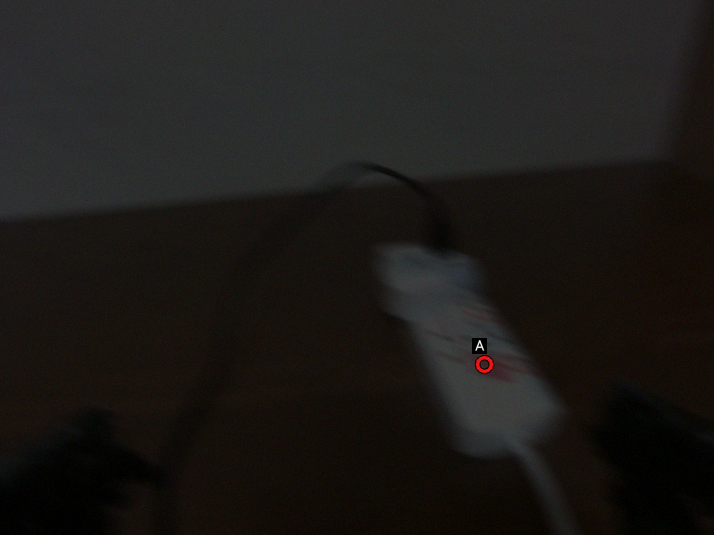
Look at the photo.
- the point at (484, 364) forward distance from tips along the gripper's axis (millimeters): 184
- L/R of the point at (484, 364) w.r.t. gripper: right
